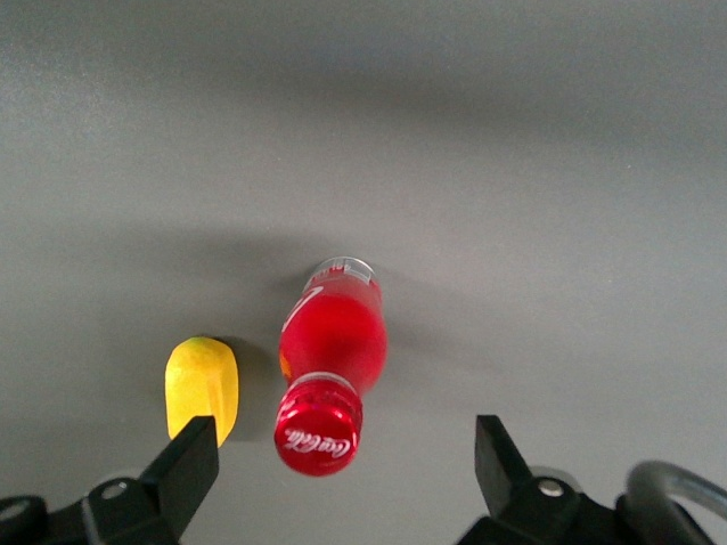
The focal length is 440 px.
I need to know which is nearer the camera, the bottle at (x=332, y=347) or the spot at pixel (x=622, y=243). The bottle at (x=332, y=347) is in front.
For the spot at pixel (x=301, y=314) and the spot at pixel (x=419, y=344), which is farther from the camera? The spot at pixel (x=419, y=344) is farther.
Depth reading at the spot at pixel (x=401, y=237)? Its depth is about 301mm.
Report the point-to-point distance between the spot at pixel (x=622, y=243) and the bottle at (x=332, y=347). roughly 243mm
Which is the more distant of the spot at pixel (x=656, y=66) and the spot at pixel (x=139, y=529)? The spot at pixel (x=656, y=66) lies farther out.
So how far is the spot at pixel (x=139, y=529) from the spot at pixel (x=301, y=314)? Straight line: 117mm.
